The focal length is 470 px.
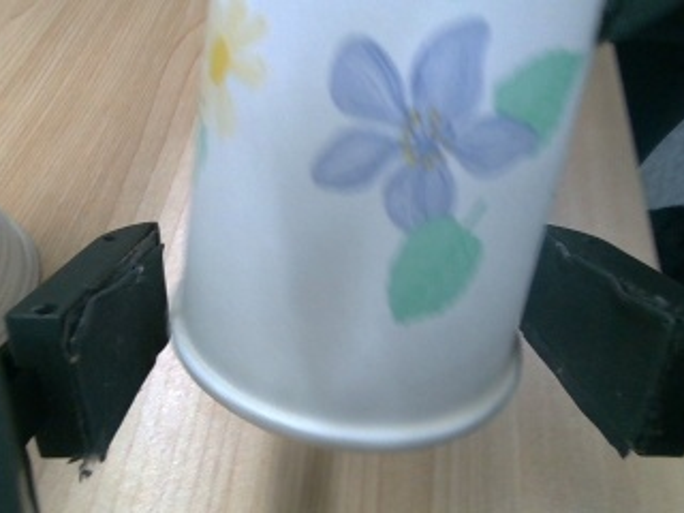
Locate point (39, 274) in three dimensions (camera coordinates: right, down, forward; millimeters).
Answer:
(-123, 7, 181)

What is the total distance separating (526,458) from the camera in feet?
0.53

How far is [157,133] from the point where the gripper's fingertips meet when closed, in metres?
0.15

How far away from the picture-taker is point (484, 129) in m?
0.05

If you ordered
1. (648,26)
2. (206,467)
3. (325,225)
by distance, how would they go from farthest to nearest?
(648,26) > (206,467) > (325,225)

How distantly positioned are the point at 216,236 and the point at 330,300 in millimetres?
17

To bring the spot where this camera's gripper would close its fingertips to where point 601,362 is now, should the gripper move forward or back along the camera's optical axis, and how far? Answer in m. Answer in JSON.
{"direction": "back", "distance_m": 0.046}

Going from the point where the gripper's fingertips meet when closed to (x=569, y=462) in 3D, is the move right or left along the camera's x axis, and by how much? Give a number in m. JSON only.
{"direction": "right", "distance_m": 0.074}

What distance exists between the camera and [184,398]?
0.538 feet

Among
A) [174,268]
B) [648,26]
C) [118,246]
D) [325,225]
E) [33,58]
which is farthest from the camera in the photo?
[648,26]

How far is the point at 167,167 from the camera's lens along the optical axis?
8.26 inches

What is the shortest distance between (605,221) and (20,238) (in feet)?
0.81

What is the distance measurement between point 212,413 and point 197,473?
0.065ft

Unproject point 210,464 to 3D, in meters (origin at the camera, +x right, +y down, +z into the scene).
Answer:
(-0.045, 0.071, 0.155)

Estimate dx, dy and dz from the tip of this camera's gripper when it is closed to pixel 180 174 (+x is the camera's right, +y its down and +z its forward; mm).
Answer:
(-78, -40, 97)

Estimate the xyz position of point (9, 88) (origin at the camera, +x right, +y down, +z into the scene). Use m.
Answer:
(-0.171, -0.086, 0.227)

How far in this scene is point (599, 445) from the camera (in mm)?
165

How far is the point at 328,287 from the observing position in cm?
5.2

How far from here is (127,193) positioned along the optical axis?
0.20 metres

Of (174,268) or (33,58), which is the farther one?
(33,58)

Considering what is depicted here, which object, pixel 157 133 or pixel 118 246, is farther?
pixel 157 133

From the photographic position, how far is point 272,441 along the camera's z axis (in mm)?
159

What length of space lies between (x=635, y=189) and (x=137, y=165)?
23.0 cm

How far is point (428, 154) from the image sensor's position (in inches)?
1.93

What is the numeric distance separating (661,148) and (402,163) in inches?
42.49

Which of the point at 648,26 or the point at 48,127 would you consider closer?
the point at 48,127

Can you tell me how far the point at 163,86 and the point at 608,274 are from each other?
0.754ft
